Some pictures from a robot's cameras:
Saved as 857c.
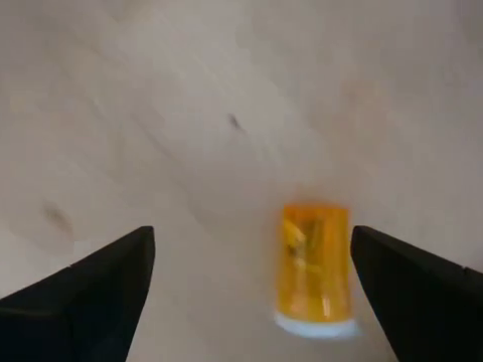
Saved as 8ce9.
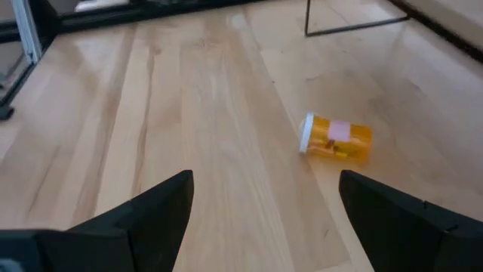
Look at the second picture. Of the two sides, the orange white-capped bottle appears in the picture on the right.
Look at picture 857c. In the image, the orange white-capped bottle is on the right.
